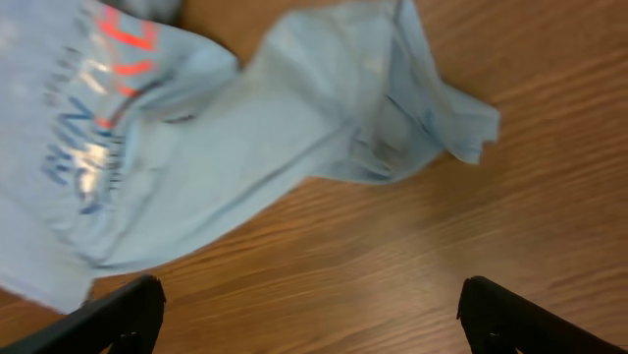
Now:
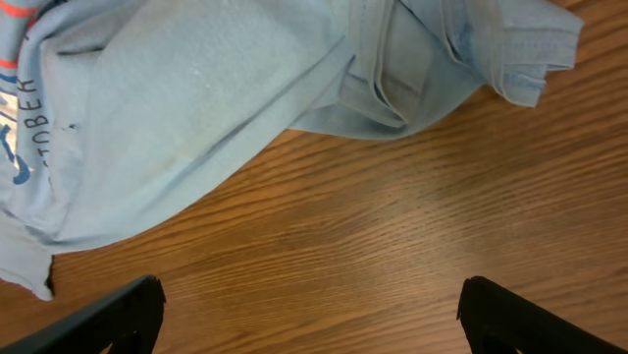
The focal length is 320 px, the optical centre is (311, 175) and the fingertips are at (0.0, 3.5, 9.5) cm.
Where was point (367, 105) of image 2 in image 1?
[367, 160]
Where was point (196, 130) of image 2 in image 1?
[243, 175]
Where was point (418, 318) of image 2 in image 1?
[407, 331]
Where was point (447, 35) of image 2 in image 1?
[419, 117]
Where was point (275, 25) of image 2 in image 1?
[308, 108]
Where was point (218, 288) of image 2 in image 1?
[238, 308]
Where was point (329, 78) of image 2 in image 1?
[341, 142]
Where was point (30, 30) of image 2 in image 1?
[131, 103]
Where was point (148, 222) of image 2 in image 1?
[187, 248]
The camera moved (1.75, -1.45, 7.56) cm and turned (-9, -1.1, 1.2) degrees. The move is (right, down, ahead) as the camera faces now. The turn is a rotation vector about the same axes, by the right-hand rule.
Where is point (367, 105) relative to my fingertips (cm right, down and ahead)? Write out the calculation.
Match in image 1: (367, 160)
Lens distortion: small
Corrected for the turn = (367, 160) rotated by (9, 1.1, -1.2) degrees = (374, 107)
Disparity in x = 374 - 367 = 7 px, too small to triangulate
Depth: about 18.4 cm
Right of the camera = (x - centre x) * depth / focal length = (367 - 311) * 18.4 / 320 = 3.2 cm
Down from the camera = (y - centre y) * depth / focal length = (105 - 175) * 18.4 / 320 = -4.0 cm
From the fingertips = (right, down, depth) - fingertips = (3.2, -4.0, 18.4) - (0.0, 3.5, 9.5) = (3.2, -7.5, 8.9) cm
Between the fingers? no
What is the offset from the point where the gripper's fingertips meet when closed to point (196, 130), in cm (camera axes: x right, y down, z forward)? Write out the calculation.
Match in image 1: (243, 175)
Lens distortion: small
Corrected for the turn = (243, 175) rotated by (9, 1.1, -1.2) degrees = (248, 126)
Disparity in x = 248 - 196 = 52 px
Pixels from centre = 248 - 311 = -63 px
Depth = (focal length * move right - pixels from centre * move ahead) / disparity = (320 * 1.75 - (-63) * 7.56) / 52 = (560 - (-476.28)) / 52 = 1036.28 / 52 = 19.9 cm
Right of the camera = (x - centre x) * depth / focal length = (196 - 311) * 19.9 / 320 = -7.2 cm
Down from the camera = (y - centre y) * depth / focal length = (130 - 175) * 19.9 / 320 = -2.8 cm
From the fingertips = (right, down, depth) - fingertips = (-7.2, -2.8, 19.9) - (0.0, 3.5, 9.5) = (-7.2, -6.3, 10.4) cm
Between the fingers? no
